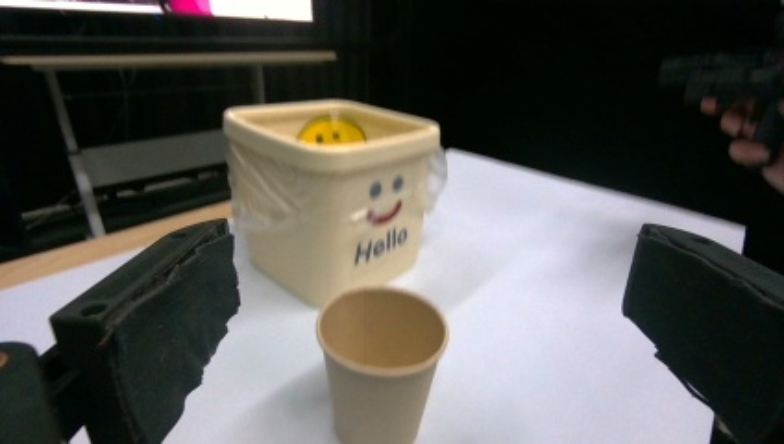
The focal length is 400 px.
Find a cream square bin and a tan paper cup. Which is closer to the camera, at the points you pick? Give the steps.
Cream square bin: pixel (330, 200), depth ≈ 31.0 cm
Tan paper cup: pixel (381, 332), depth ≈ 26.5 cm
Depths: 26.5 < 31.0
Closer to the camera: tan paper cup
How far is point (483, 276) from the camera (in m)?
0.422
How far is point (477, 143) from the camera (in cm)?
169.5
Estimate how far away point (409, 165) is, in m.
0.358
